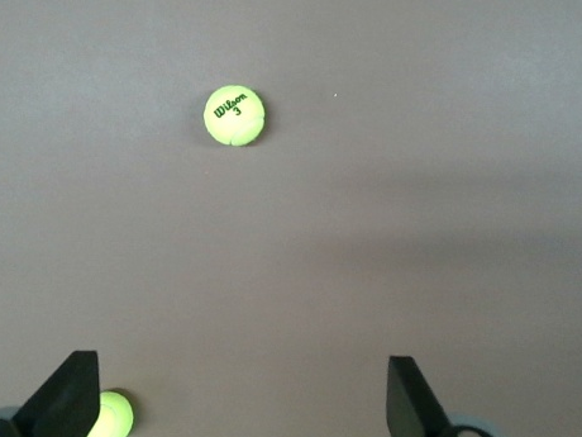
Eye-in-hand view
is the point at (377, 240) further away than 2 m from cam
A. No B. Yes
A.
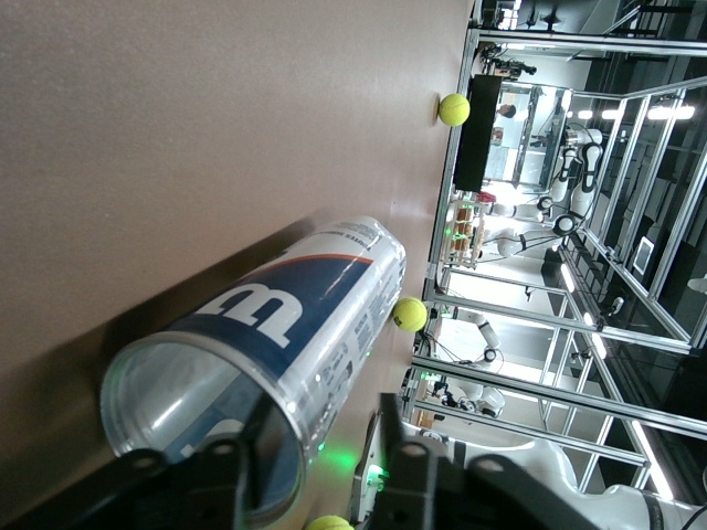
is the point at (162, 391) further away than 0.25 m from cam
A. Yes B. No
B.
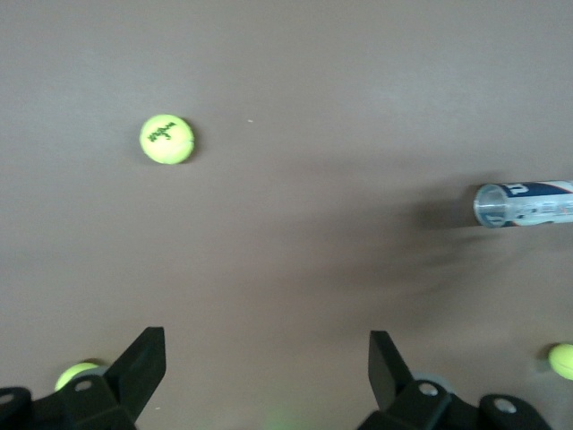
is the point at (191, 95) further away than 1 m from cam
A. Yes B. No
B.
